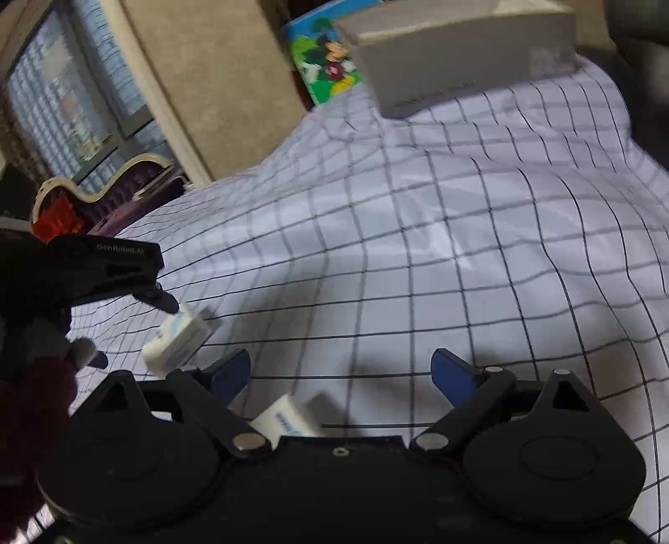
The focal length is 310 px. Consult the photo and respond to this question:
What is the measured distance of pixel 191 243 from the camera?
39.1 centimetres

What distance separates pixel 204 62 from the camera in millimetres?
560

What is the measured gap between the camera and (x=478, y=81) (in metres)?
0.335

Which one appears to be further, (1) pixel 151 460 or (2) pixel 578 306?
(2) pixel 578 306

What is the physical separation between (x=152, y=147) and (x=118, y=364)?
6.238ft

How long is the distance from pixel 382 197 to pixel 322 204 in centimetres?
6.2

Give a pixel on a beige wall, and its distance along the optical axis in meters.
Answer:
(221, 79), 0.597 meters

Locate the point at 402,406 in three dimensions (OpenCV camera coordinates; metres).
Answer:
(0.036, 0.079, 0.179)

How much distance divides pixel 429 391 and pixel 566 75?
49.6 centimetres

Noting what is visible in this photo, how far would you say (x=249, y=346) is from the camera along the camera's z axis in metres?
0.254

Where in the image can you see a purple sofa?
(125, 196)

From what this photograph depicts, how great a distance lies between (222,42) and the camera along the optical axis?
0.527 metres

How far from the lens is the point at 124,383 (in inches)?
2.73

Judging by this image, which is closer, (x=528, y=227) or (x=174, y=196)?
(x=528, y=227)

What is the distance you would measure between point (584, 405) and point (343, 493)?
0.067 meters

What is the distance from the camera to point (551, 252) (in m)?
0.221

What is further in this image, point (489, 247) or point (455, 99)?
point (455, 99)

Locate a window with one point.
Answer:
[62,100]

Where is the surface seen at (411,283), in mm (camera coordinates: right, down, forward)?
(55, 5, 251)

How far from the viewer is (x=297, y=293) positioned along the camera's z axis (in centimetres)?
28.6
